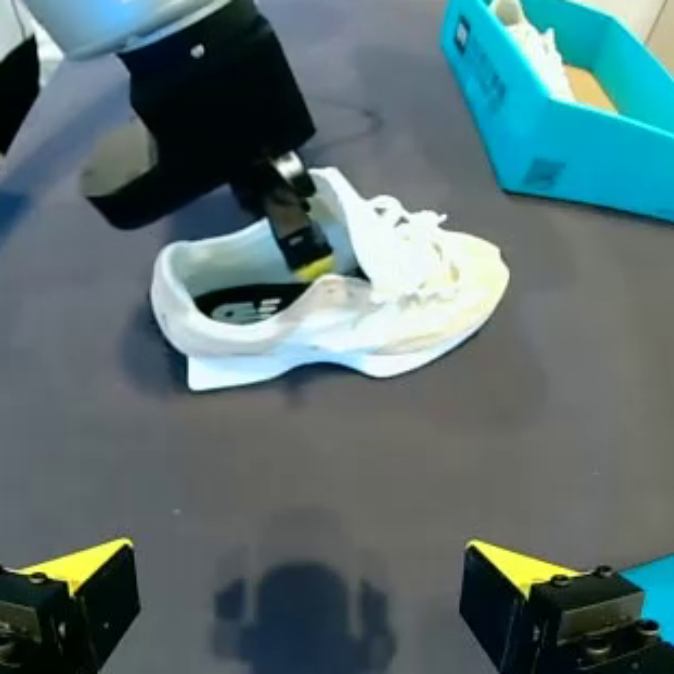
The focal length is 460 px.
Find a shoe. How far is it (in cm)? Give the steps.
Position in the image: (408, 293)
Edges: (189, 357), (443, 230)
Apparent span = sqrt((443 - 189)**2 + (357 - 230)**2) = 284 px
Actual span ~ 20.8 cm
Depth = focal length * actual span / apparent span = 460 * 20.8 / 284 = 33.7 cm
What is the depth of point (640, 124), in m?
0.312
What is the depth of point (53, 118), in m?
0.512
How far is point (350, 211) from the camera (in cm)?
26.4
